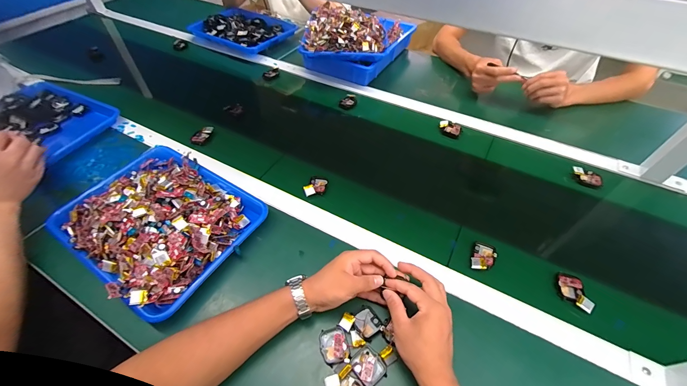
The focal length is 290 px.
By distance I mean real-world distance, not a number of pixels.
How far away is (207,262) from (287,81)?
0.806 m

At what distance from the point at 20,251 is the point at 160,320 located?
305 millimetres

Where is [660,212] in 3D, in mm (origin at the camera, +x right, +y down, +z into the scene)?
(690, 42, 637)

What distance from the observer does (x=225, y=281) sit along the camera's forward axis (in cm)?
48.4

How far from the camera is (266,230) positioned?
534 millimetres

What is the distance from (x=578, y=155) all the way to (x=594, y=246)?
0.853 ft

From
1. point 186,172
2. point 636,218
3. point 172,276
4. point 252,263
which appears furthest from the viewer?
point 636,218

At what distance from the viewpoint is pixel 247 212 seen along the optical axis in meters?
0.550

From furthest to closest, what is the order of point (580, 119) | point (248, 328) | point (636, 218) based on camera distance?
point (580, 119)
point (636, 218)
point (248, 328)

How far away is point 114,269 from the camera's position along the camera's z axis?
45.6 cm

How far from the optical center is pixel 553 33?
22.1 cm

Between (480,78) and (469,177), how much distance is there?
47.9cm

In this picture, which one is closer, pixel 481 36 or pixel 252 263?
pixel 252 263

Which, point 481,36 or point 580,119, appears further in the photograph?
point 481,36

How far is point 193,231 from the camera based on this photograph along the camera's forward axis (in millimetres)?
479

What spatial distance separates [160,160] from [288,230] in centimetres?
33.1

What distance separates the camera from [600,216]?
2.376 feet

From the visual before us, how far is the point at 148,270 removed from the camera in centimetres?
44.6

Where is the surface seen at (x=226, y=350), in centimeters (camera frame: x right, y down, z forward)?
(-14.5, 19.6, 36.2)

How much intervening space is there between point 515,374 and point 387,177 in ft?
3.433

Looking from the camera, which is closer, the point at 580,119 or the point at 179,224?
the point at 179,224

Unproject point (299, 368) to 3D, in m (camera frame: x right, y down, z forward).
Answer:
(-0.061, 0.240, 0.400)

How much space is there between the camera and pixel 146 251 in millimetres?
462
